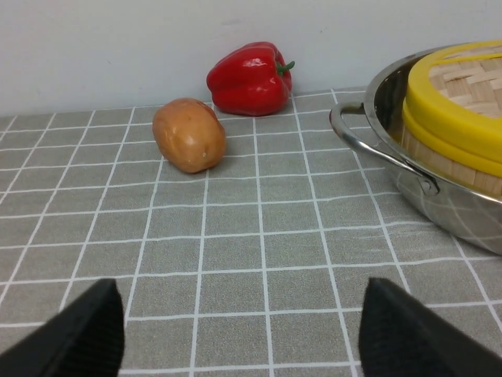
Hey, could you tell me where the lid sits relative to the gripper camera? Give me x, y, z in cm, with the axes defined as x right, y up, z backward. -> (16.2, 6.0, -30.5)
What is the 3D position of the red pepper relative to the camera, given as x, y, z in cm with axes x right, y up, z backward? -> (1.8, 11.7, -49.1)
